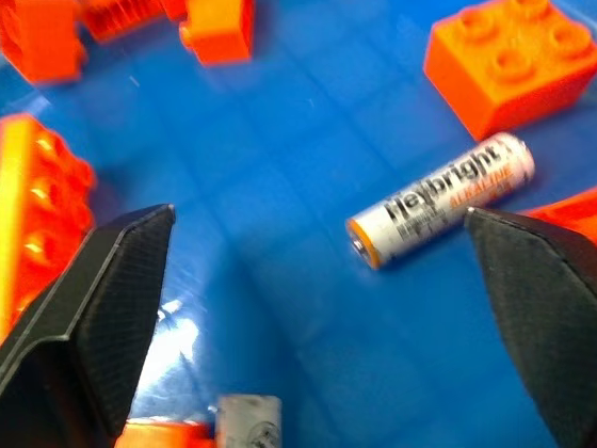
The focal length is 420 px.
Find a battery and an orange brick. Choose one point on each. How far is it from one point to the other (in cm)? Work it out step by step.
Battery: pixel (498, 165), depth ≈ 11.1 cm
Orange brick: pixel (510, 61), depth ≈ 11.6 cm
Gap in the image plane ≈ 3.0 cm
Depth gap = 11.6 − 11.1 = 0.5 cm
Straight-line distance = √(gap in the image plane² + depth gap²) = √(3.0² + 0.5²) = 3.0 cm
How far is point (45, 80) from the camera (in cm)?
16.4
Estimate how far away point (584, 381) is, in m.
0.065
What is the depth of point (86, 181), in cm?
13.8
